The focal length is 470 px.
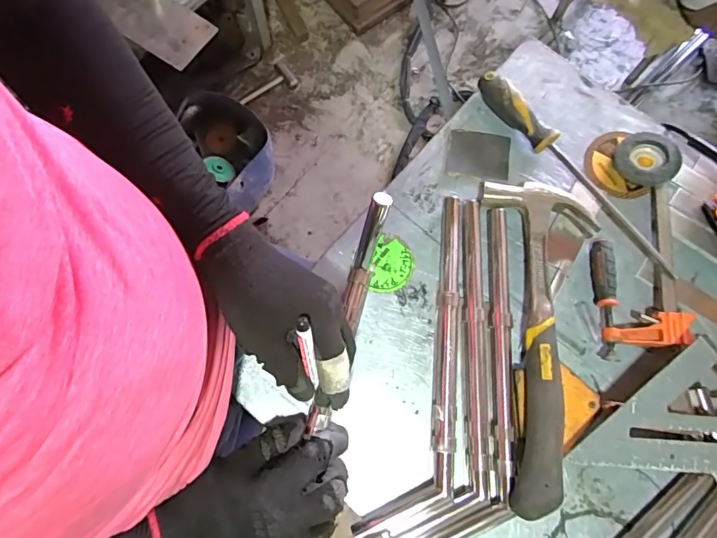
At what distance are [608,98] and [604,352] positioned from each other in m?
0.31

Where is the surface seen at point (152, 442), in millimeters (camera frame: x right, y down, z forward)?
(-141, 119, 321)

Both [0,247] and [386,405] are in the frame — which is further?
[386,405]

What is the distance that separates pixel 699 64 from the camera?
160.6 centimetres

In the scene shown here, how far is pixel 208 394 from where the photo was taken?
40.7 centimetres

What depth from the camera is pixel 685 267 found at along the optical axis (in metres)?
0.52

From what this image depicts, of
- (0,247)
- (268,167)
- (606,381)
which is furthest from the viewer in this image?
(268,167)

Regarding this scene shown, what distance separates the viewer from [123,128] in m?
0.36

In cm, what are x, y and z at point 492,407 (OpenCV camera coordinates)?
(13.4, 13.8, 46.8)

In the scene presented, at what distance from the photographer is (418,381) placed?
1.591 ft

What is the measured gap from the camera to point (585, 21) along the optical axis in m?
1.68

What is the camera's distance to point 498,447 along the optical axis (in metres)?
0.45

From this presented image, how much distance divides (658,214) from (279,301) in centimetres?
43.3

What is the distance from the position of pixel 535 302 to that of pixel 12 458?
43.1 centimetres

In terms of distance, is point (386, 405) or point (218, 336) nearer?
point (218, 336)

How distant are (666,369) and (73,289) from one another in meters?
0.49

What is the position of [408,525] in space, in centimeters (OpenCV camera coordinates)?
(4.6, 24.0, 43.9)

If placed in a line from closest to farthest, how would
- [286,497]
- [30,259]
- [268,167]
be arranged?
1. [30,259]
2. [286,497]
3. [268,167]

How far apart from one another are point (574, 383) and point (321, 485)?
26.7cm

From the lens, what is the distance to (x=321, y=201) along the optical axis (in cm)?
148.7

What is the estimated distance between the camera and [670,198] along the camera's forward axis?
1.755 feet

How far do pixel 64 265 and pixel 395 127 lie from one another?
4.656 ft

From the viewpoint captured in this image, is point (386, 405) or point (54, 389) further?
point (386, 405)
